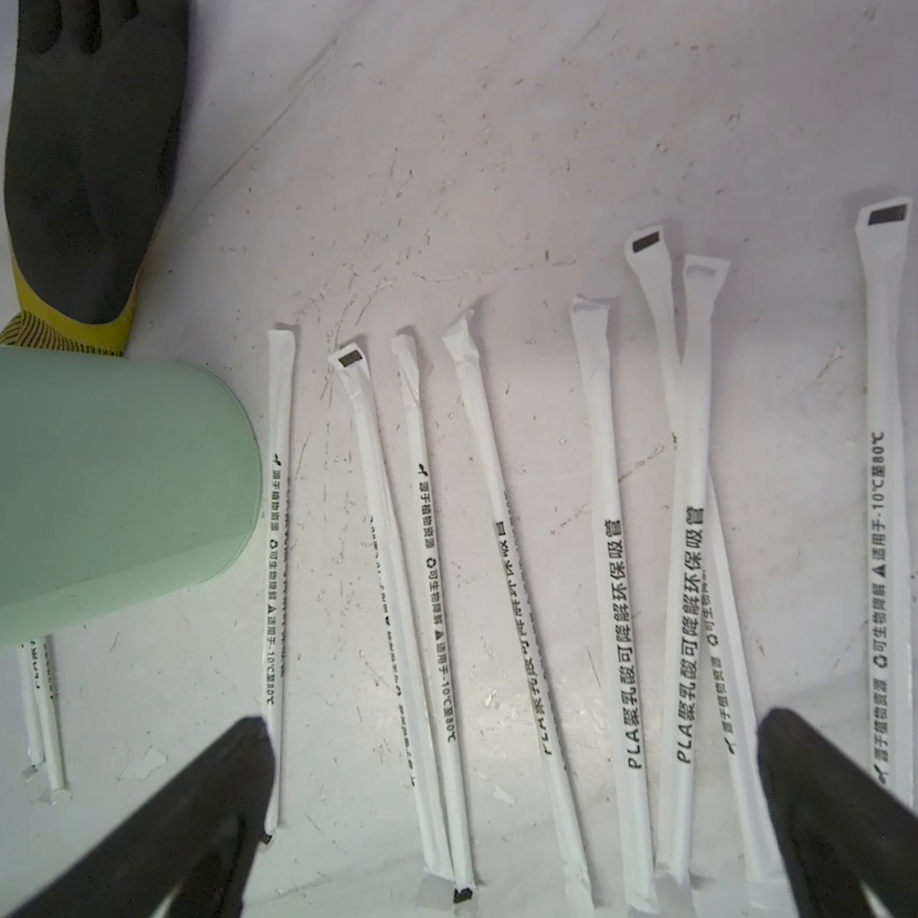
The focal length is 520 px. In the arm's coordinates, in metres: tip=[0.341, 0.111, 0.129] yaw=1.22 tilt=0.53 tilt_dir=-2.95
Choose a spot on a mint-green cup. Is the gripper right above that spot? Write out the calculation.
Mint-green cup: at (11, 489)
Spot straight below the gripper: (596, 584)
Error right in the picture ≈ -0.162 m
Error up in the picture ≈ 0.038 m
Picture right, in the arm's axes = (cos(yaw), sin(yaw)) = (cos(1.22), sin(1.22)) = (0.344, 0.939)
Picture up, in the arm's axes = (-sin(yaw), cos(yaw)) = (-0.939, 0.344)
Move = error right · picture right + error up · picture up = -0.162 · (0.344, 0.939) + 0.038 · (-0.939, 0.344) = (-0.091, -0.139) m
Target = tip + move = (0.341, 0.111) + (-0.091, -0.139) = (0.250, -0.028) m
Distance to move = √((-0.091)² + (-0.139)²) = 0.166 m
Lined up (within 0.02 m)? 0.166 ≥ 0.02, so no
